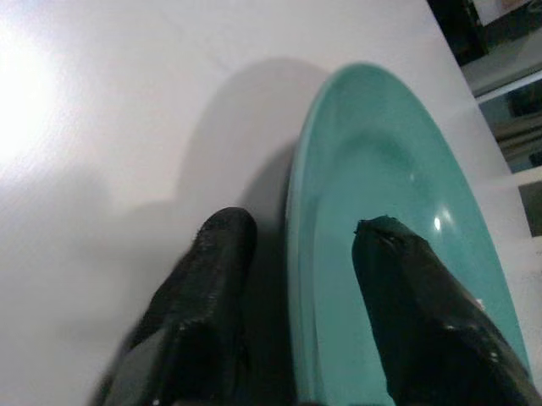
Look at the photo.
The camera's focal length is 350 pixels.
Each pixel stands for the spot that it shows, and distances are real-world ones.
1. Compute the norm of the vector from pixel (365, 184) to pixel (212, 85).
8 cm
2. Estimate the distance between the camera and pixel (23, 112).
8 cm
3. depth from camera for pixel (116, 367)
8 cm
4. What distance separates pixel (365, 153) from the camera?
16 cm
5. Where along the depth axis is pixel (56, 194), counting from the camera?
8 cm
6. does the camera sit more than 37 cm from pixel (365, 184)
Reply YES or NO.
NO
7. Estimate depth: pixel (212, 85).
12 cm
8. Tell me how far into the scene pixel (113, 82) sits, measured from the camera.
9 cm
